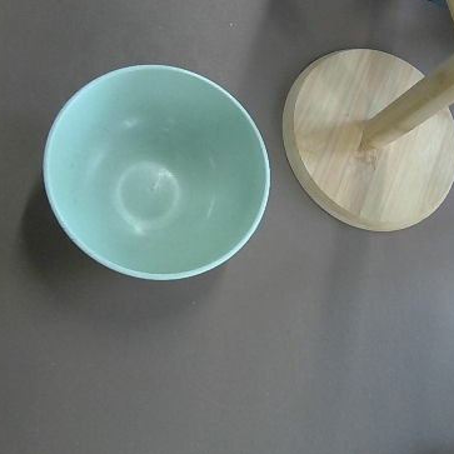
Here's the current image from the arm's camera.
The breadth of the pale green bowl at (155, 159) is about 0.132 m.
